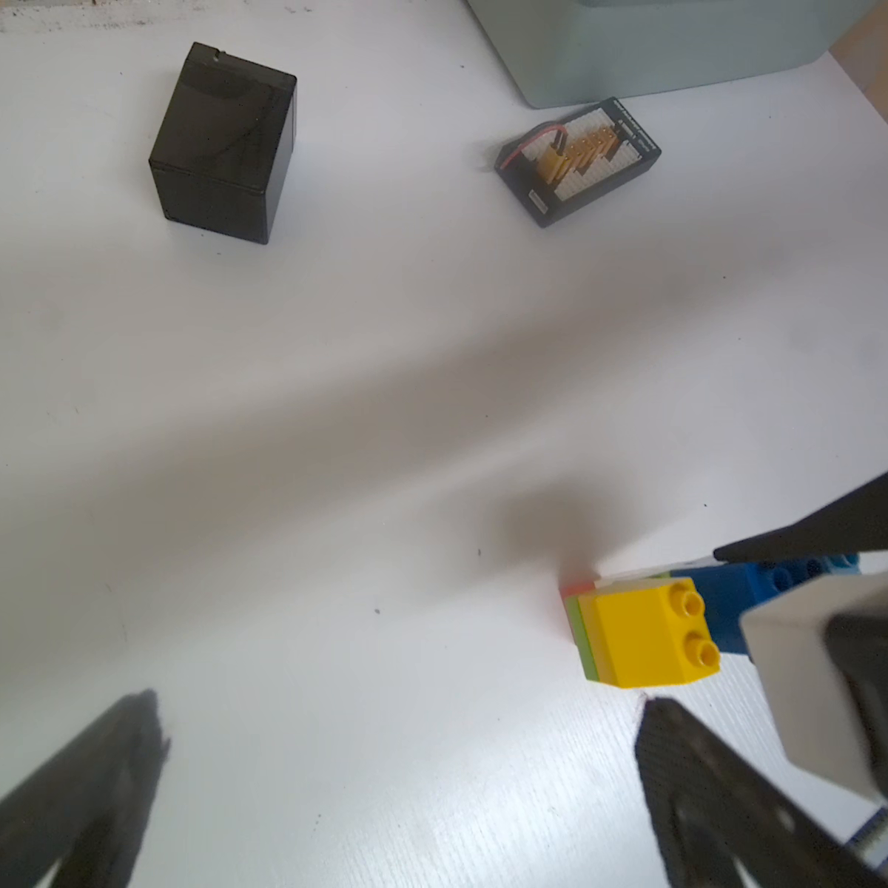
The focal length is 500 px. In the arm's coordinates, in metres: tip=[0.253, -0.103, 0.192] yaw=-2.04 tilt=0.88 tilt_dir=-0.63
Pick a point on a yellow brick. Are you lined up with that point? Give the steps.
Yellow brick: at (650, 642)
Where the gripper would land if it went straight down: (331, 684)
Error right in the image ≈ 0.122 m
Error up in the image ≈ 0.017 m
Image right, in the arm's axes = (cos(yaw), sin(yaw)) = (cos(-2.04), sin(-2.04)) = (-0.452, -0.892)
Image up, in the arm's axes = (-sin(yaw), cos(yaw)) = (0.892, -0.452)
Move = error right × image right + error up × image up = 0.122 × (-0.452, -0.892) + 0.017 × (0.892, -0.452) = (-0.040, -0.117) m
Target = tip + move = (0.253, -0.103) + (-0.040, -0.117) = (0.213, -0.220) m
Length of the move = √((-0.040)² + (-0.117)²) = 0.124 m
Lined up (within 0.02 m)? 0.124 ≥ 0.02, so no
